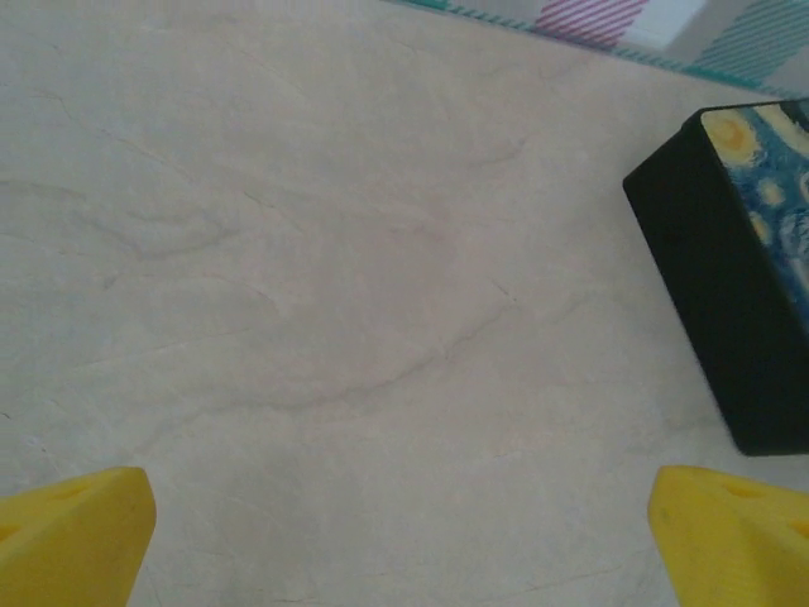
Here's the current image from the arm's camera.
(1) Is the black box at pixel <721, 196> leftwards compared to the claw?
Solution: No.
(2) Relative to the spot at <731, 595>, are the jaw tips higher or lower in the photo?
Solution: Higher.
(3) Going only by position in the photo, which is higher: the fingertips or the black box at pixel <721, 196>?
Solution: The black box at pixel <721, 196>.
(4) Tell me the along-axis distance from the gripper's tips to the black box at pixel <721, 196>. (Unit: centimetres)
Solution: 26.4
